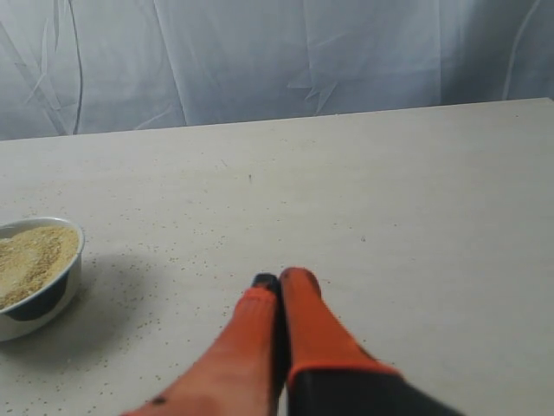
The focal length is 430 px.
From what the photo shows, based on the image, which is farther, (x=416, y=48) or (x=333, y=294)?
(x=416, y=48)

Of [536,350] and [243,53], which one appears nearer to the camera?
[536,350]

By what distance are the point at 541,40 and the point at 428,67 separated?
0.610 feet

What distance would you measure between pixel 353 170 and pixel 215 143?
0.701 feet

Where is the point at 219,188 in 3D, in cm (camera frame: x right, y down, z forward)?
(-6.9, -0.1, 52.4)

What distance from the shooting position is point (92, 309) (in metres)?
0.369

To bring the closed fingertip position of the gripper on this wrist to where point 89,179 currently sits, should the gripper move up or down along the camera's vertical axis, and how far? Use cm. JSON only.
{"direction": "up", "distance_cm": 4.6}

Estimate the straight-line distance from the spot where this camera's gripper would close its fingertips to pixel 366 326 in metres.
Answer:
0.240

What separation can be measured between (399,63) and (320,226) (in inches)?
17.26

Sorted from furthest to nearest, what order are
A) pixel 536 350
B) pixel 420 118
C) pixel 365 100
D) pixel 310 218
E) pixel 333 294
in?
pixel 365 100
pixel 420 118
pixel 310 218
pixel 333 294
pixel 536 350

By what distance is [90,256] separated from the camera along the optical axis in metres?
0.430

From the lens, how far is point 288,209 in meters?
0.478

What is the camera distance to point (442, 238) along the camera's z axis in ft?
1.378

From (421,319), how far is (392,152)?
28.5cm

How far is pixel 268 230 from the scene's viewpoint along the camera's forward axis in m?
0.447

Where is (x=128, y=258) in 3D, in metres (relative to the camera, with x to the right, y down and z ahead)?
(-0.145, 0.068, 0.423)

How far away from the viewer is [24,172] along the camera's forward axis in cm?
58.4

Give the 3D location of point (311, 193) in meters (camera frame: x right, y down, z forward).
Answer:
(0.042, 0.005, 0.503)

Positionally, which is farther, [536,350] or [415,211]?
[415,211]

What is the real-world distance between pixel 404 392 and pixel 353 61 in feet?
2.462

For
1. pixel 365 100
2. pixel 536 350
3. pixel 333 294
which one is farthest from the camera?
pixel 365 100

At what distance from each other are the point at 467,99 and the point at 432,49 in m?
0.121

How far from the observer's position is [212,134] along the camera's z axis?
2.163 ft

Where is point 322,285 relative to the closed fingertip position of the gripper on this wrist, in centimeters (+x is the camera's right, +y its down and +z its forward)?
(4.0, 5.1, 25.7)

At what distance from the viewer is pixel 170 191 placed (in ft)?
1.726

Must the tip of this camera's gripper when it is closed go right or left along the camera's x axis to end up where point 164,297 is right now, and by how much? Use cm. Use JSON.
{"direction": "left", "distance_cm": 10.0}

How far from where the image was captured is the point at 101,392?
0.991 feet
